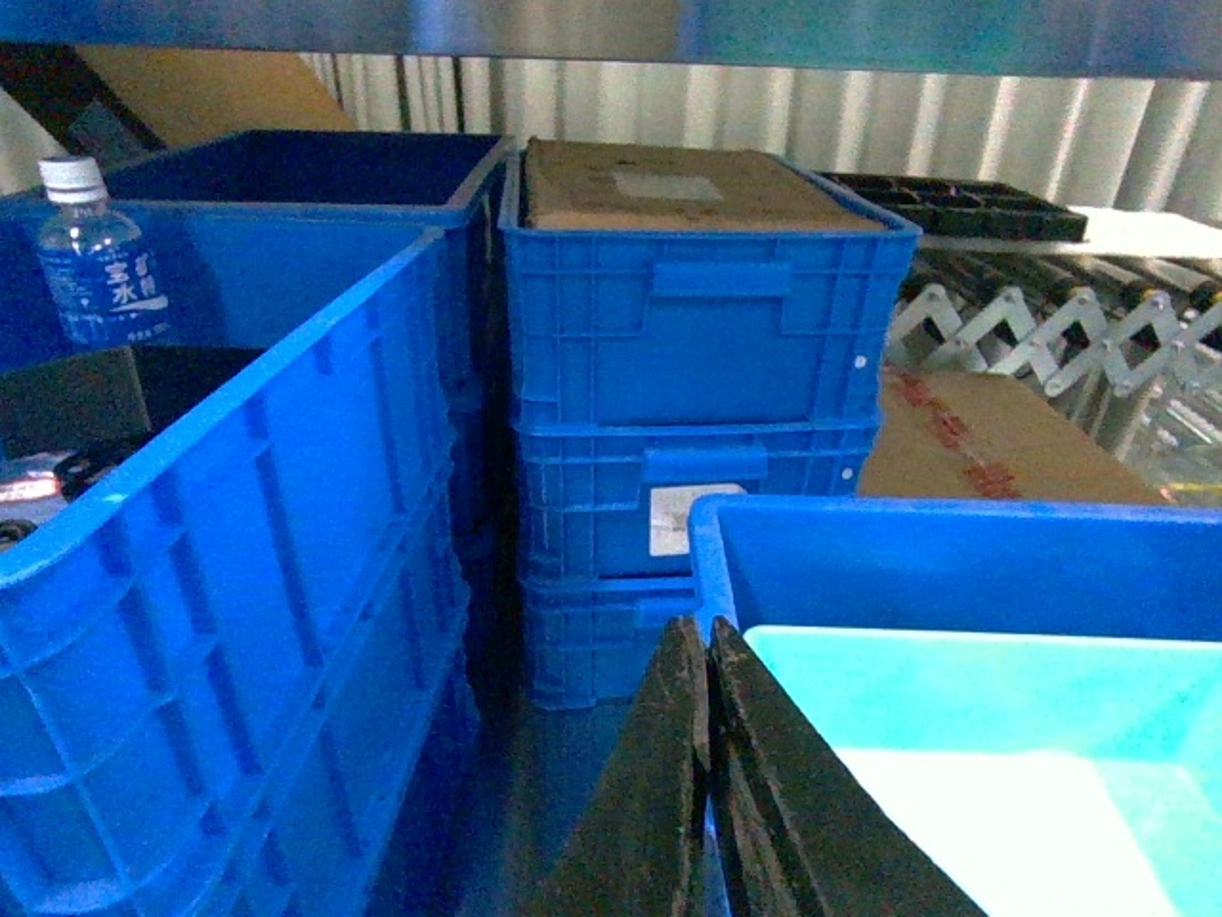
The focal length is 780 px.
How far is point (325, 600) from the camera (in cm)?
38.8
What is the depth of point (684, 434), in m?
0.63
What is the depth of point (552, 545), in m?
0.68
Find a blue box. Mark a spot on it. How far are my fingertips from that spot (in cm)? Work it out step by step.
Where the fingertips would meet: at (700, 654), depth: about 10.0 cm
Blue box: at (638, 329), depth: about 58.9 cm
Ahead = object depth - fingertip depth = 58.9 - 10.0 = 48.9 cm
Right of the fingertips: about -0.5 cm
Down from the fingertips: about -13.6 cm
Straight-line distance = sqrt(ahead^2 + right^2 + down^2) = sqrt(48.9^2 + (-0.5)^2 + (-13.6)^2) = 50.8 cm
